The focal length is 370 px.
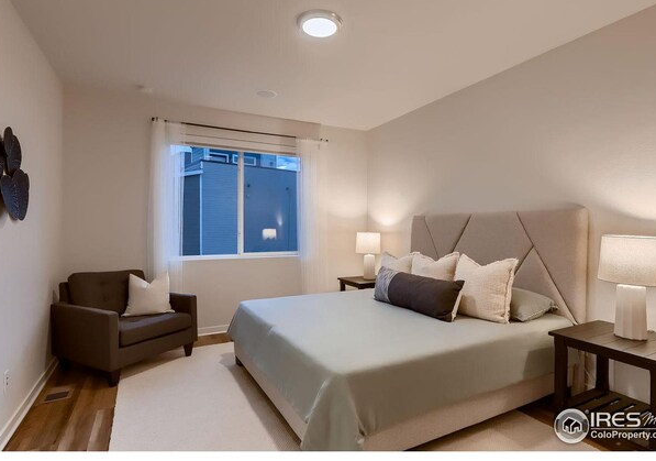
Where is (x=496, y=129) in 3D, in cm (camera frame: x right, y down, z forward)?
(147, -89, 319)

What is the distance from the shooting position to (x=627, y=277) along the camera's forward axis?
2.00m

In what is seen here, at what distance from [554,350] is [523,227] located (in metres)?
0.98

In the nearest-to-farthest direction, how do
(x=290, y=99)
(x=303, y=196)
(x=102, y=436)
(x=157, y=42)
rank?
1. (x=102, y=436)
2. (x=157, y=42)
3. (x=290, y=99)
4. (x=303, y=196)

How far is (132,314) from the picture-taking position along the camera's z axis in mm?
3344

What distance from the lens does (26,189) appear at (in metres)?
2.39

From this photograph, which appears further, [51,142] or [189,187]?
[189,187]

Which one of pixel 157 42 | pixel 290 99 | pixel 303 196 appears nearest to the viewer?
pixel 157 42

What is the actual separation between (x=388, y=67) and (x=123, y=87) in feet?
7.96

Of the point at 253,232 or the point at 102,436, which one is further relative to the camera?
the point at 253,232

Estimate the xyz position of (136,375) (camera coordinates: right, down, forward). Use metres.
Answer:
(-1.54, 1.17, 3.01)

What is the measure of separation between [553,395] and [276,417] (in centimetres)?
182

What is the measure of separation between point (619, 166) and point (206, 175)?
3876mm

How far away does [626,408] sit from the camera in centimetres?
215

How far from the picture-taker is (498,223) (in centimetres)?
305

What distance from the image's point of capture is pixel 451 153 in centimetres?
365

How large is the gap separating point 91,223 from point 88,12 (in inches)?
79.2

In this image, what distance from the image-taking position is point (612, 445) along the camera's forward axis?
6.39ft

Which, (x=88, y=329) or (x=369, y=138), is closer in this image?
(x=88, y=329)

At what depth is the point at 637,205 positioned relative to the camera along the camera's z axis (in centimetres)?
226

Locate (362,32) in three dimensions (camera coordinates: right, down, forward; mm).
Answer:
(231, -1329, 2467)

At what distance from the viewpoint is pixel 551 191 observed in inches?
109

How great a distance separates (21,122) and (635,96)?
3.88 metres
